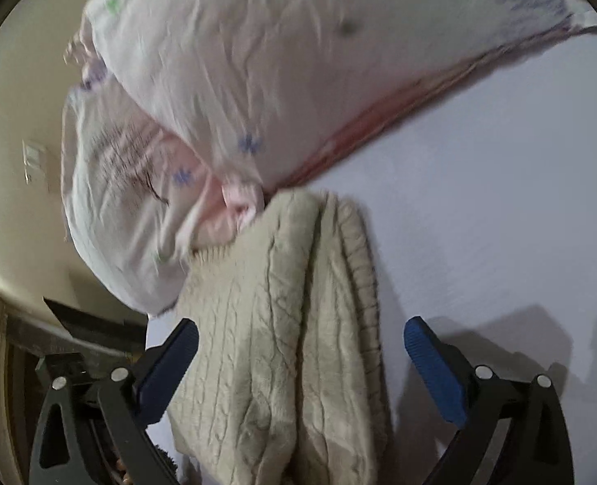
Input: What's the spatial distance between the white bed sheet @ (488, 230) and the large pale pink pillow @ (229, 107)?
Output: About 192 millimetres.
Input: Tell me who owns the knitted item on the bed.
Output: I can't tell from the photo who owns the knitted item.
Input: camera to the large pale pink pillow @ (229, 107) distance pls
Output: About 166 millimetres.
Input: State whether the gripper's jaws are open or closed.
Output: Open
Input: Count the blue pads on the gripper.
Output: There are two blue pads on the gripper.
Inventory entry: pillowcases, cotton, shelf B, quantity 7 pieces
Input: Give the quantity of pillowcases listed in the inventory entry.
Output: 7 pieces
